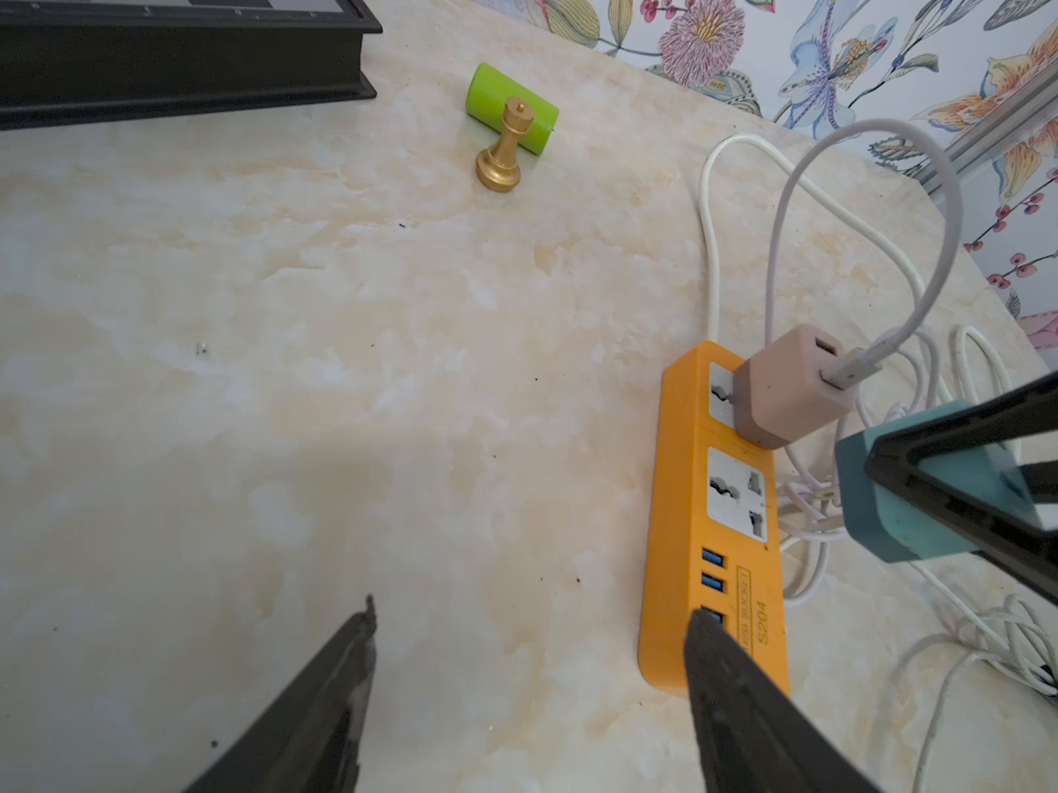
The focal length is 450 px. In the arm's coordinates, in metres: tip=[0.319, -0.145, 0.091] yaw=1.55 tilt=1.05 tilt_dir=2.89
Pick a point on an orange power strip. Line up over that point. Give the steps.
Orange power strip: pixel (713, 566)
Going straight down, the gripper lands at: (446, 650)
Error right in the image ≈ 0.098 m
Error up in the image ≈ 0.029 m
Image right, in the arm's axes = (cos(yaw), sin(yaw)) = (cos(1.55), sin(1.55)) = (0.021, 1.000)
Image up, in the arm's axes = (-sin(yaw), cos(yaw)) = (-1.000, 0.021)
Move = error right × image right + error up × image up = 0.098 × (0.021, 1.000) + 0.029 × (-1.000, 0.021) = (-0.027, 0.099) m
New position = tip + move = (0.319, -0.145) + (-0.027, 0.099) = (0.292, -0.046) m
Length of the move = √((-0.027)² + 0.099²) = 0.103 m
Lined up to begin with (within 0.02 m)? 0.103 ≥ 0.02, so no
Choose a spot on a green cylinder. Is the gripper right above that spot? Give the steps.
Green cylinder: pixel (492, 86)
Going straight down, the gripper lands at: (446, 650)
Error right in the image ≈ -0.007 m (measured parallel to the ground, though from here the point appears right of the landing spot)
Error up in the image ≈ 0.290 m
Image right, in the arm's axes = (cos(yaw), sin(yaw)) = (cos(1.55), sin(1.55)) = (0.021, 1.000)
Image up, in the arm's axes = (-sin(yaw), cos(yaw)) = (-1.000, 0.021)
Move = error right × image right + error up × image up = -0.007 × (0.021, 1.000) + 0.290 × (-1.000, 0.021) = (-0.290, -0.001) m
New position = tip + move = (0.319, -0.145) + (-0.290, -0.001) = (0.029, -0.146) m
Length of the move = √((-0.290)² + (-0.001)²) = 0.290 m
Lined up (within 0.02 m)? 0.290 ≥ 0.02, so no
